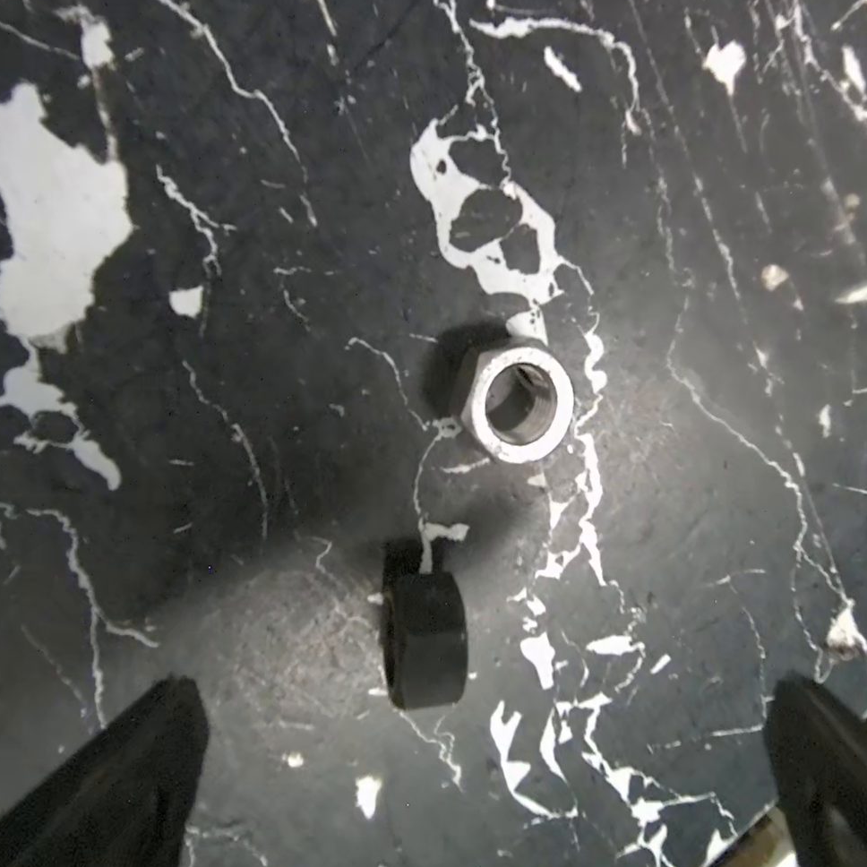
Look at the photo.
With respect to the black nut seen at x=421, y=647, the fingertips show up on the right side of the frame.
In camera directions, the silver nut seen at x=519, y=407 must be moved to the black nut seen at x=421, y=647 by 0.020 metres left, 0.042 metres down and 0.022 metres back.
